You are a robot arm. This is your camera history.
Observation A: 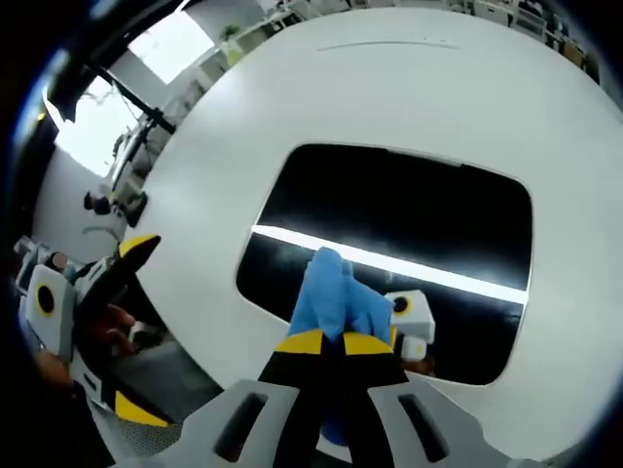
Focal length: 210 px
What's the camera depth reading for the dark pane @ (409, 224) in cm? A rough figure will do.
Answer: 14 cm
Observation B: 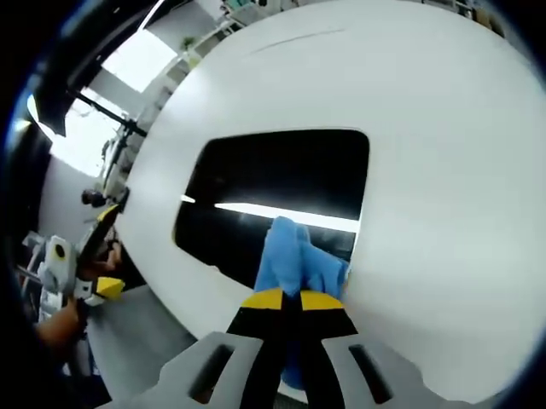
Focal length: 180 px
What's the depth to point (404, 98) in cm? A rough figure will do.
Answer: 13 cm
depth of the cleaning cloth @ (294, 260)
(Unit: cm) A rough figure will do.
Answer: 11 cm
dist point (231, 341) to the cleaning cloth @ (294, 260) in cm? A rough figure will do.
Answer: 7 cm
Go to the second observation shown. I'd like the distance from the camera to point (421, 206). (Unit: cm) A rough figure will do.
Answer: 11 cm
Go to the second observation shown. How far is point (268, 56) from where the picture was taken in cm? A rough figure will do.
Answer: 28 cm
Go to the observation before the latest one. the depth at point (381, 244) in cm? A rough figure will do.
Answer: 14 cm
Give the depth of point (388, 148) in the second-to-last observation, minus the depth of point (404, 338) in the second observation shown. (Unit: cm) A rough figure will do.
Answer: 8 cm
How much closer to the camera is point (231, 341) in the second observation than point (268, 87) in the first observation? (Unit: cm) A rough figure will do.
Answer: 25 cm
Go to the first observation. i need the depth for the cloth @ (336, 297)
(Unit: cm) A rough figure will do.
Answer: 11 cm
